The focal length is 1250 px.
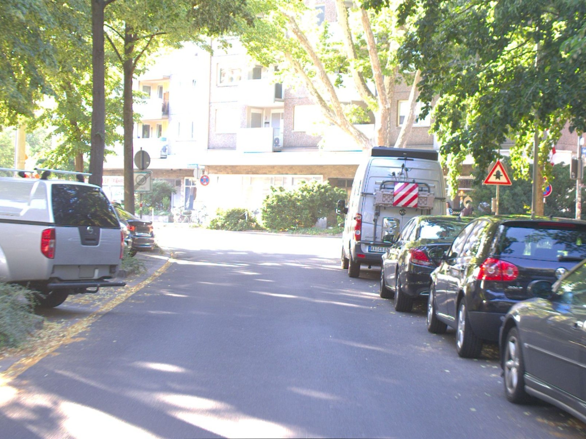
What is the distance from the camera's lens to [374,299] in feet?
67.7

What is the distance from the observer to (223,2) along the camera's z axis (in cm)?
2498

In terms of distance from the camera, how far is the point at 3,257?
1596 centimetres

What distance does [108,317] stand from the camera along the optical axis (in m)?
16.5

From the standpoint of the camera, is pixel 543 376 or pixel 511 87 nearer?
pixel 543 376

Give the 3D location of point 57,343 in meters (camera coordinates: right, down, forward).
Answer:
(-2.49, 1.31, 13.28)

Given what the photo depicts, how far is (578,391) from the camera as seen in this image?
8.15 meters

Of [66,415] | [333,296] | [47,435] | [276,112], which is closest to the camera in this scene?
[47,435]

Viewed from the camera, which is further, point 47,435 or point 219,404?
point 219,404

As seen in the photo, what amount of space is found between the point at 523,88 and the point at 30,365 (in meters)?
11.6

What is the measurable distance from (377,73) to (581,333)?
5164cm

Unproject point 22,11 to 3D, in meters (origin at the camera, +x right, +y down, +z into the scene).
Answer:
(-4.34, -3.33, 20.11)

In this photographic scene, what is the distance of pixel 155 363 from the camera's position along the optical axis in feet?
38.4

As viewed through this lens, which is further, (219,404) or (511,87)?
(511,87)

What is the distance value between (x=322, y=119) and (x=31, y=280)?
42389 mm

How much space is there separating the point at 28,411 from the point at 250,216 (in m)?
53.3

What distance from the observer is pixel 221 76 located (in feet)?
248

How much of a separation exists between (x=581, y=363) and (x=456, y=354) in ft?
15.1

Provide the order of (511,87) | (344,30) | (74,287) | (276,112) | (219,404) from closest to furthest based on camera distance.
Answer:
(219,404)
(74,287)
(511,87)
(344,30)
(276,112)

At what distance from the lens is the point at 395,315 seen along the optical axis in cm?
1753

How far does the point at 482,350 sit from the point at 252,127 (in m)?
60.4

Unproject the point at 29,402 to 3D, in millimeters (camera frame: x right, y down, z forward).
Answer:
(-1966, 1359, 9346)

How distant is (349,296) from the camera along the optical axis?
68.7ft
